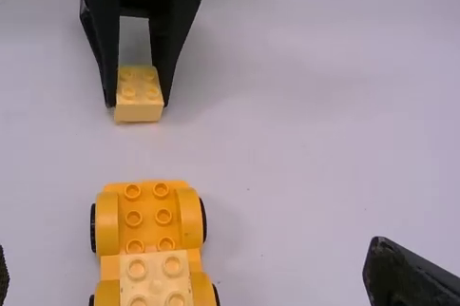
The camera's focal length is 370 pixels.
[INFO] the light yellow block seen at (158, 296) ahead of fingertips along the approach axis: 4 cm
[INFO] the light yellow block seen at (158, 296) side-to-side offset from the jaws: left by 1 cm
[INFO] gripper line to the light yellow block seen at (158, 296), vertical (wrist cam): down by 7 cm
